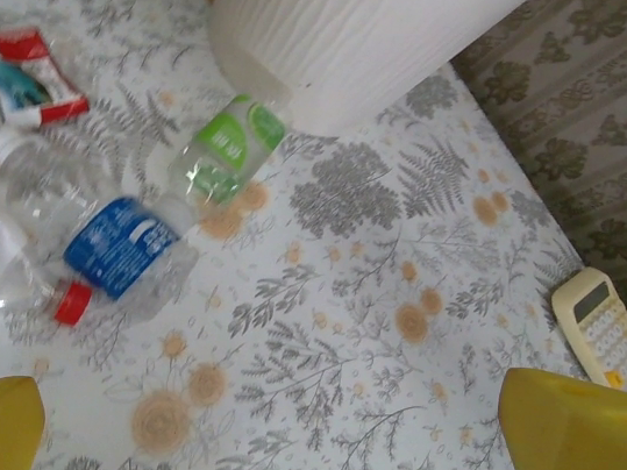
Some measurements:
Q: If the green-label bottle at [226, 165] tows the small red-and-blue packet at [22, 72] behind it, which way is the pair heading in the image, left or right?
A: right
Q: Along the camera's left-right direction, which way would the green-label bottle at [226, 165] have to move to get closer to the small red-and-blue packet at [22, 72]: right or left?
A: left
